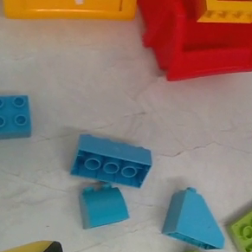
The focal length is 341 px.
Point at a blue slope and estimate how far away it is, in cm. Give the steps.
Location: (194, 219)
Edges: (168, 208), (218, 225)
Span in the image = √((218 − 168)² + (225 − 208)²) = 53 px
Real span ≈ 4.7 cm
Distance = focal length × real span / span in the image = 341 × 4.7 / 53 = 30.2 cm
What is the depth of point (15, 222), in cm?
26.6
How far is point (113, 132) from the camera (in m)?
0.324
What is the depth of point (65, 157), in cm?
29.8
